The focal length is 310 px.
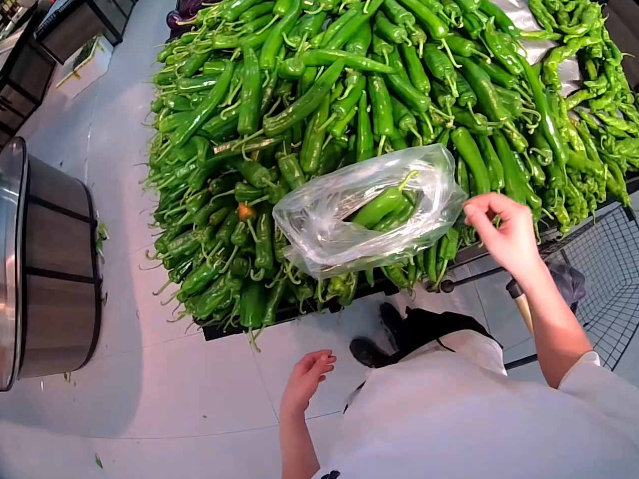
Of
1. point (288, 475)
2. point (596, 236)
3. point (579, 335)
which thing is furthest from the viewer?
point (596, 236)

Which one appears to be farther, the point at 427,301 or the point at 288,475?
the point at 427,301

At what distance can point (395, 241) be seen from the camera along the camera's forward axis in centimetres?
40.3

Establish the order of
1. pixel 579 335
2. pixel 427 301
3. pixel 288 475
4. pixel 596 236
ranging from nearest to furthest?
pixel 579 335 < pixel 288 475 < pixel 596 236 < pixel 427 301

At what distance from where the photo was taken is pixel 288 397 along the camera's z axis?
1.591 ft

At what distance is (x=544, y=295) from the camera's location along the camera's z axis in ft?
1.021

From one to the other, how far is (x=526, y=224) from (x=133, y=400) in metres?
2.162

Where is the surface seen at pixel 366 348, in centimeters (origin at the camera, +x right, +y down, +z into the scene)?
(21.2, 51.3, 137.6)

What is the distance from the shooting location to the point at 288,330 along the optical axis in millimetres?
1532

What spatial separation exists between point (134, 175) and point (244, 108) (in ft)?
5.953

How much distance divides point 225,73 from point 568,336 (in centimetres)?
68.2

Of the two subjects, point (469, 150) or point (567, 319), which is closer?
point (567, 319)

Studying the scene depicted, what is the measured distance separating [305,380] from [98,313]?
1.960 metres

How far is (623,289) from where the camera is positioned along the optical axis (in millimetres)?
855

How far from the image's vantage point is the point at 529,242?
31.7 cm

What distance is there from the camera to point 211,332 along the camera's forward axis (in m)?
0.684

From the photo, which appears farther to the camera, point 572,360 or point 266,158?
point 266,158

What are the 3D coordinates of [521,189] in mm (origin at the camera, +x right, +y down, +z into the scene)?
(358, -93, 463)

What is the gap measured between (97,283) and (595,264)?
2883mm

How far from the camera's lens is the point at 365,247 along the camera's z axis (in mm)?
391

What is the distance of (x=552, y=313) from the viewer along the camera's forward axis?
0.307 m

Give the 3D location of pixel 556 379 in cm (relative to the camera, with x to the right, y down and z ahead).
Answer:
(35.5, 21.7, 33.1)

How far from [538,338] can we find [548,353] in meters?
0.030
